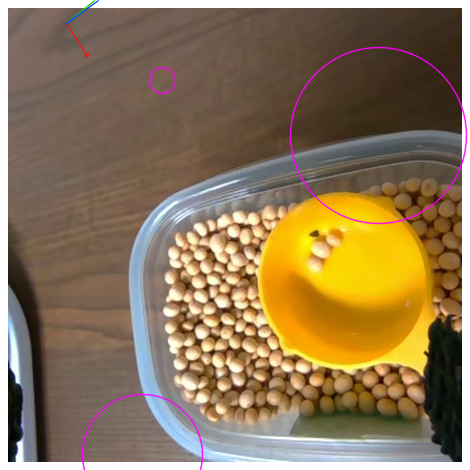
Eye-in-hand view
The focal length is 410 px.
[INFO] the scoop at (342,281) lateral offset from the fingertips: right: 2.3 inches
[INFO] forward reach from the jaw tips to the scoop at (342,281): 3.2 inches
